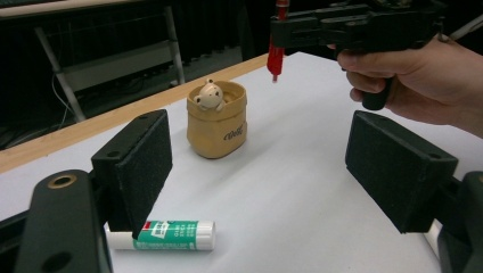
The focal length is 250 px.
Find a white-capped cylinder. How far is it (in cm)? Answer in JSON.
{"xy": [188, 236], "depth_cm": 21.7}
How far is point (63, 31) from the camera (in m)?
1.573
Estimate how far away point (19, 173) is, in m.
0.323
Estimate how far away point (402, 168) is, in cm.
7.8
